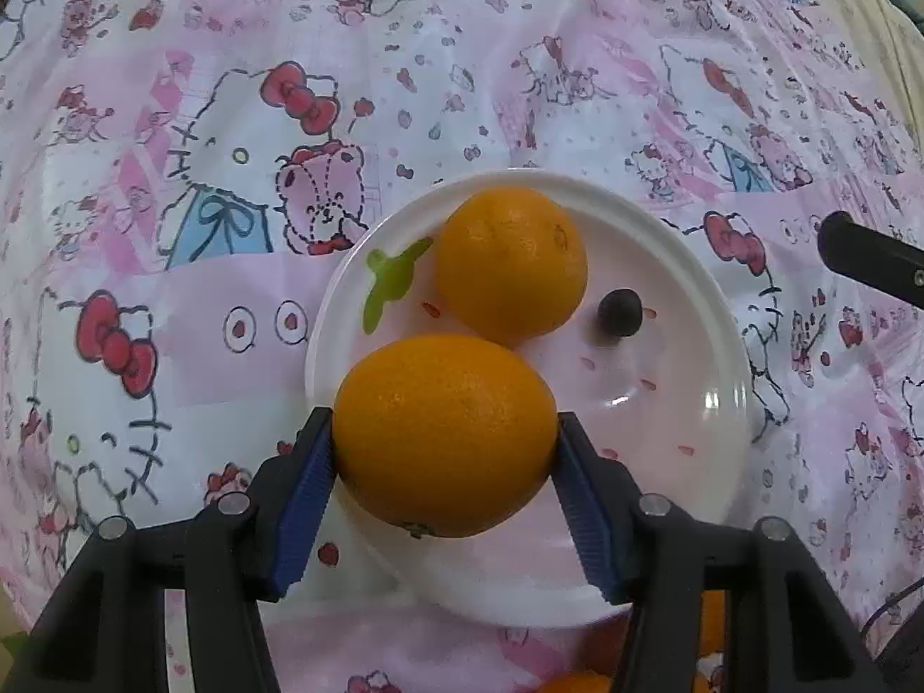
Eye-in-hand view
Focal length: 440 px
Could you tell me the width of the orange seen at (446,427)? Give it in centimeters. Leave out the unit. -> 6
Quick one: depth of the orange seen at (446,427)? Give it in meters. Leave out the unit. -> 0.09
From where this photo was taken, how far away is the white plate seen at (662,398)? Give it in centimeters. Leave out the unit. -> 19
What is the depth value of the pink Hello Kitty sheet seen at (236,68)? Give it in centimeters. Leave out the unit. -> 22
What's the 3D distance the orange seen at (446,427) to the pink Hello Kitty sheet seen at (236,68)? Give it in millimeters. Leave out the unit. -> 246
